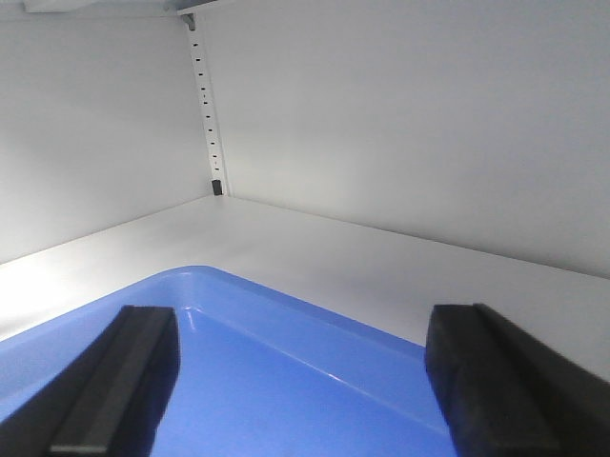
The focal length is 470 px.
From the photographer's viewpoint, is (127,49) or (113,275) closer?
(113,275)

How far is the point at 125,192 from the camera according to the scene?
0.62m

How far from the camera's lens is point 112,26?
1.888 feet

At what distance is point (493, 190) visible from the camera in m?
0.42

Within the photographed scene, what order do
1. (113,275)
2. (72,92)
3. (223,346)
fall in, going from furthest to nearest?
(72,92) → (113,275) → (223,346)

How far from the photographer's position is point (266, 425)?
256 millimetres

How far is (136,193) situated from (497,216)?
0.45 metres

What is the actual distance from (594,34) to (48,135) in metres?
0.54

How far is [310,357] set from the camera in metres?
0.30

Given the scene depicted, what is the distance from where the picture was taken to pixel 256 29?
56.6cm

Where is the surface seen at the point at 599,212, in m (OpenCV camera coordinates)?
(0.226, -0.001, 0.362)

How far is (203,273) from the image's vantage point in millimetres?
377

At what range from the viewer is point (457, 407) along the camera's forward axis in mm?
87

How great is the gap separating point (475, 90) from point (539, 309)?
18.7cm

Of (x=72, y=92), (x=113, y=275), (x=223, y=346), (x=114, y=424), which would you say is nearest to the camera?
(x=114, y=424)

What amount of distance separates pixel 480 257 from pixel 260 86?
0.34 meters

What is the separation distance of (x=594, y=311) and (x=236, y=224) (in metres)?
0.38

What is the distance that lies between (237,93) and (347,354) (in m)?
0.44

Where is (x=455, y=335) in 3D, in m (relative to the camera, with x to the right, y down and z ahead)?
(0.031, 0.025, 0.096)

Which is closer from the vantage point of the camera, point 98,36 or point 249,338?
point 249,338

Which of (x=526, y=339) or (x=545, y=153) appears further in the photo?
(x=545, y=153)

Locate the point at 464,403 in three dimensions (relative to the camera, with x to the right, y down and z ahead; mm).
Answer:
(28, 33, 84)

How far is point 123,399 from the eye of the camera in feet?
0.28
